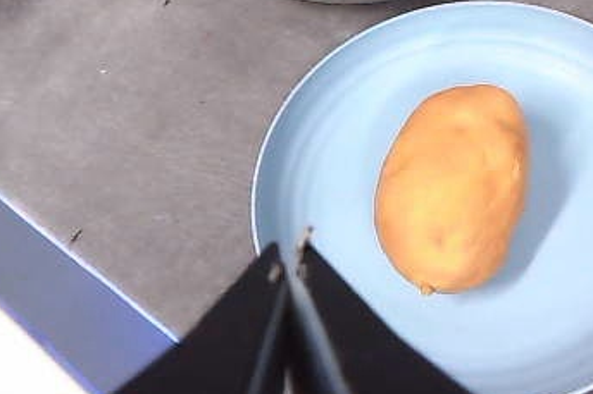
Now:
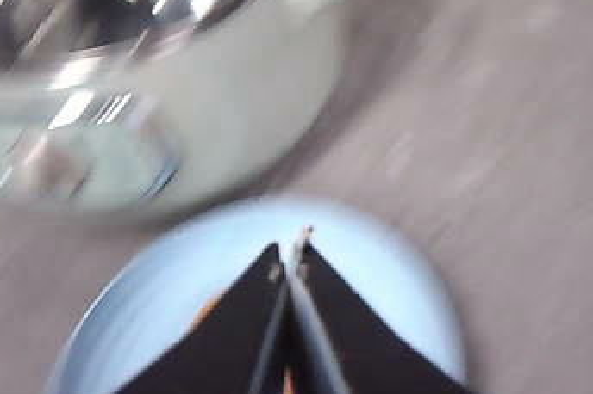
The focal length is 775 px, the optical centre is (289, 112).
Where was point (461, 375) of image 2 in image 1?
out of view
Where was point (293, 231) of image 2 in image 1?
[519, 33]
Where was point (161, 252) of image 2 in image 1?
[368, 39]
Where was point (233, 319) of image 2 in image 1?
on the gripper
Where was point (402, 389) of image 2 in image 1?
on the gripper
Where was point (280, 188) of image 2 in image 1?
out of view
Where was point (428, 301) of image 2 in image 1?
out of view
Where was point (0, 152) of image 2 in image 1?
out of view
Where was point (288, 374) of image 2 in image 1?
on the gripper
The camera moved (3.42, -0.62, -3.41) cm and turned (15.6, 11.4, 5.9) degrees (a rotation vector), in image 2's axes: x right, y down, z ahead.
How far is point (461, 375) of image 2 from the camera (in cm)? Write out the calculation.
In image 1: out of view, so can't triangulate
Depth ≈ 36.2 cm
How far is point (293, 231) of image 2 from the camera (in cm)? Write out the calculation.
In image 1: (519, 33)
Lens distortion: small
Corrected for the turn = (519, 33) rotated by (-15.6, -11.4, -5.9) degrees = (361, 230)
Parallax in x = 361 - 293 = 68 px
Pixels from centre = 361 - 289 = 72 px
Depth = (focal length · move right - pixels from centre · move ahead) / parallax = (775 · 3.42 - 72 · (-3.41)) / 68 = (2650.5 - (-245.52)) / 68 = 2896.02 / 68 = 42.6 cm
